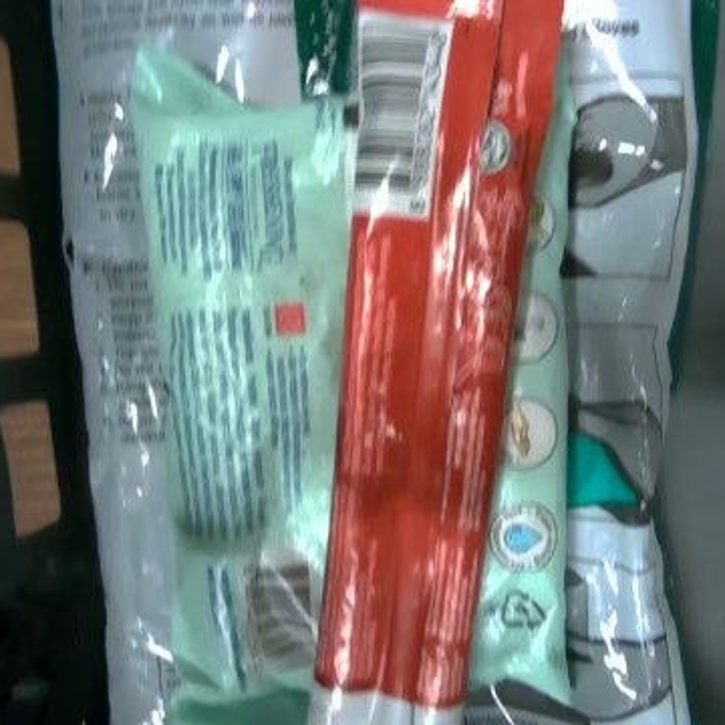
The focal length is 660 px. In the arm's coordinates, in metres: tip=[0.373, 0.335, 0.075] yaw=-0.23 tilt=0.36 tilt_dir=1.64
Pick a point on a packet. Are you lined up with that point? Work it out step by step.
Packet: at (454, 121)
Going straight down, the gripper lands at: (449, 552)
Error right in the picture ≈ 0.000 m
Error up in the picture ≈ 0.070 m
Picture right, in the arm's axes = (cos(yaw), sin(yaw)) = (cos(-0.23), sin(-0.23)) = (0.974, -0.228)
Picture up, in the arm's axes = (-sin(yaw), cos(yaw)) = (0.228, 0.974)
Move = error right * picture right + error up * picture up = 0.000 * (0.974, -0.228) + 0.070 * (0.228, 0.974) = (0.016, 0.068) m
Target = tip + move = (0.373, 0.335) + (0.016, 0.068) = (0.389, 0.403) m
Distance to move = sqrt(0.016^2 + 0.068^2) = 0.070 m
Lined up (within 0.02 m)? 0.070 >= 0.02, so no
